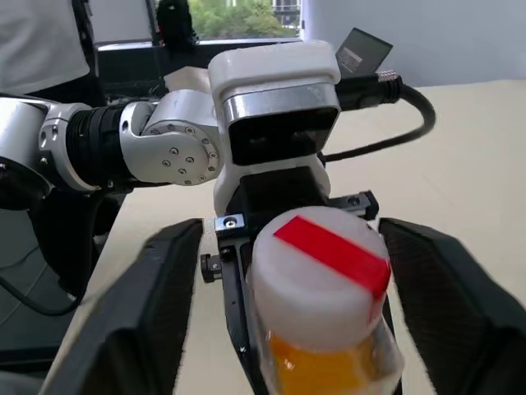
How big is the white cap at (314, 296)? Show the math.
Actual size ≈ 4.2 cm
Edge pixels: (304, 348), (332, 208)
Size in the image = √((332 − 304)² + (348 − 208)²) = 143 px
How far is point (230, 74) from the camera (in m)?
0.109
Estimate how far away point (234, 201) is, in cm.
16.2
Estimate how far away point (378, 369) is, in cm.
9.3
